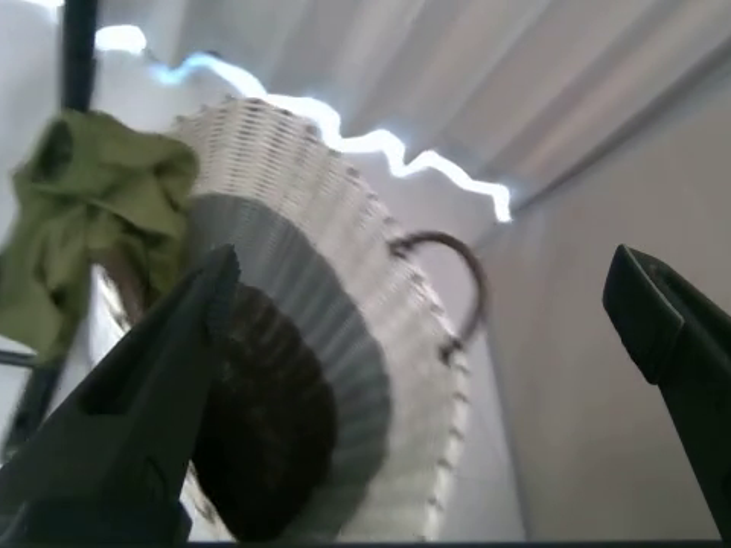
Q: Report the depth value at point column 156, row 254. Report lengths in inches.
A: About 14.9 in
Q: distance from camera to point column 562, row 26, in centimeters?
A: About 104.8 cm
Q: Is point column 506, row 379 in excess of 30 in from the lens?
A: Yes
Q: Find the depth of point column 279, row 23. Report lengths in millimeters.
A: About 1051 mm
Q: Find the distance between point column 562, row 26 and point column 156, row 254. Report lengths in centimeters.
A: About 103.8 cm
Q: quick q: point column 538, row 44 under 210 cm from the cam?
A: Yes
